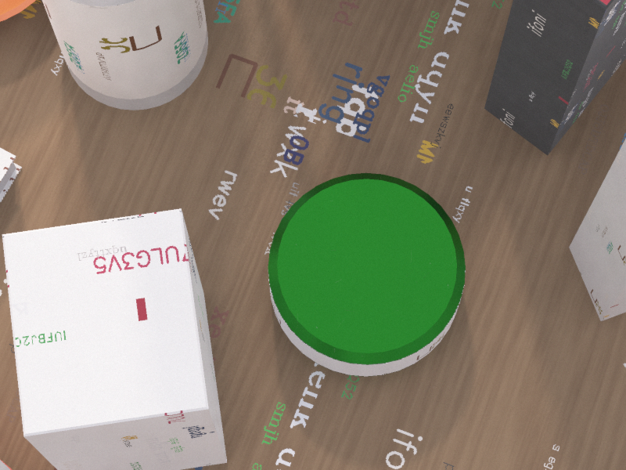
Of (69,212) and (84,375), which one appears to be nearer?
(84,375)

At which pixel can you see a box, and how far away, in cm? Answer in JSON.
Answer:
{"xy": [113, 345], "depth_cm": 65.0}

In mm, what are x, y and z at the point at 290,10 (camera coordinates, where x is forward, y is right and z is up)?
(832, -10, 105)

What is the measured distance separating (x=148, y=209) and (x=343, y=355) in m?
0.119

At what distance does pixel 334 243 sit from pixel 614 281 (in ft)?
0.393

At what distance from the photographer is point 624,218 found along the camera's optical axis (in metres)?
0.692

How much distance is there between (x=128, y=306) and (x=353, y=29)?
23.0cm

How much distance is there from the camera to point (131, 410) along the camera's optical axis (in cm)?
64.3

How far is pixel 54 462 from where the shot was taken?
0.706 meters

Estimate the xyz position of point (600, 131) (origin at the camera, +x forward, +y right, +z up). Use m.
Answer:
(0.815, 0.132, 0.047)

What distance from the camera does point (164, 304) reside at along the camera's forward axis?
2.145ft

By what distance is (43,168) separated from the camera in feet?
2.662

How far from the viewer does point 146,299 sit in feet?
2.147

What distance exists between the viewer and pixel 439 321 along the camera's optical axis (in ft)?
2.483

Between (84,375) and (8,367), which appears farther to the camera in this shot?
(8,367)

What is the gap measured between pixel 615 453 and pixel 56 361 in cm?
26.3

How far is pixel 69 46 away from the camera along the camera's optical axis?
30.10 inches
